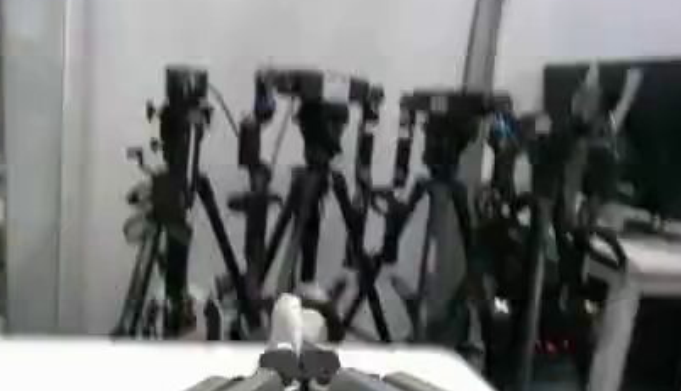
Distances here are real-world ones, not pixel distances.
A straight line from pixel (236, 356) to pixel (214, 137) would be 1.04 m long.
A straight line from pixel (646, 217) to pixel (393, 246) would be 0.84 m long.
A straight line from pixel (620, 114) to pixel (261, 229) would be 0.94 m long.
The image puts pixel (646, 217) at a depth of 1.67 m.
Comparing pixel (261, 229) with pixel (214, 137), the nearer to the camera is pixel (261, 229).
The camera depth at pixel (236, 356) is 0.48 m.
